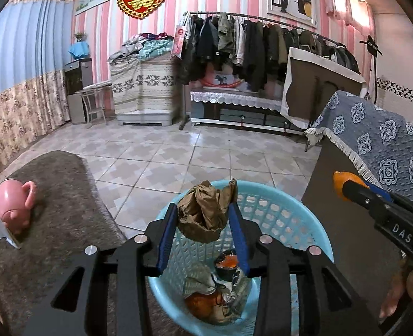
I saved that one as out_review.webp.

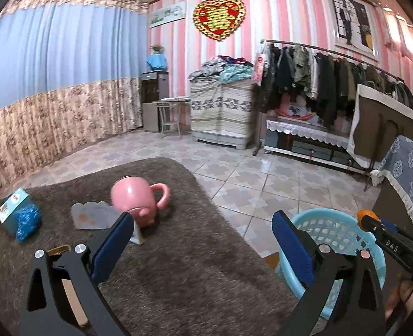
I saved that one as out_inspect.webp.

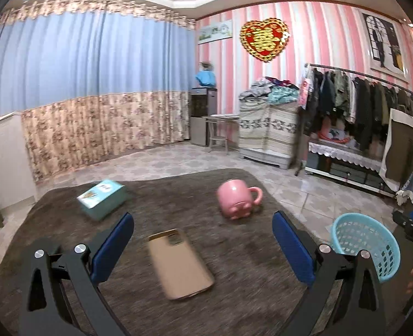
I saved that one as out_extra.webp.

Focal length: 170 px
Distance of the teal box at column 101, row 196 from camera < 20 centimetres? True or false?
False.

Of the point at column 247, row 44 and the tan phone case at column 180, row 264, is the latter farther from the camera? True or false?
False.

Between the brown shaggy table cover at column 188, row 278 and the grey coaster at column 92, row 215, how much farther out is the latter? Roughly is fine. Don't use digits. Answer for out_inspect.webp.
Five centimetres.

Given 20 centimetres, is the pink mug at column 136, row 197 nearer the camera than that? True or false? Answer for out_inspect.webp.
False.

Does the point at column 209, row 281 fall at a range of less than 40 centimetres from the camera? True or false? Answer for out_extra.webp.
True.

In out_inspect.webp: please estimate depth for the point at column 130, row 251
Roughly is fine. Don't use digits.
Twenty-one centimetres.

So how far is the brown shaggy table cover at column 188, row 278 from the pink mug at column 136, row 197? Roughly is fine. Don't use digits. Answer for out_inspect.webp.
Fifteen centimetres.

